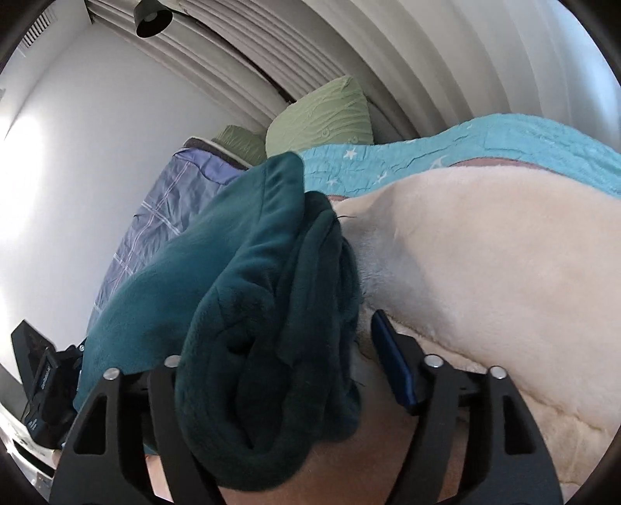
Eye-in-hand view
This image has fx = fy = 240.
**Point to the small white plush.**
I can't answer that: there isn't a small white plush in the photo.

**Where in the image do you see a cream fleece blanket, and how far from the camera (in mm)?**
x=486, y=251, 98 millimeters

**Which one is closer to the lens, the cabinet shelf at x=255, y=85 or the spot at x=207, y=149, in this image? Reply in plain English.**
I don't see the cabinet shelf anywhere in the frame.

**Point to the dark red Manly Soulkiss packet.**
I can't spot any dark red Manly Soulkiss packet.

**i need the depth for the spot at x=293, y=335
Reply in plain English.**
Looks like 87 millimeters.

